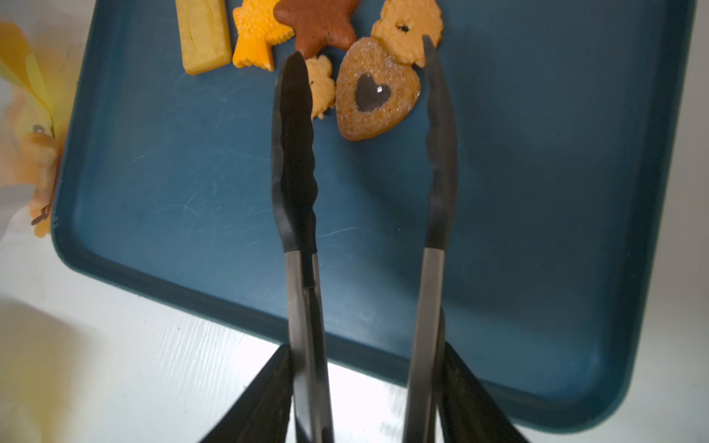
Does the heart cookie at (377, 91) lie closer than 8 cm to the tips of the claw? no
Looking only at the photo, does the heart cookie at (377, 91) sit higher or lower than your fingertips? higher
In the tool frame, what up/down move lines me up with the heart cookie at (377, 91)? 8.5 cm up
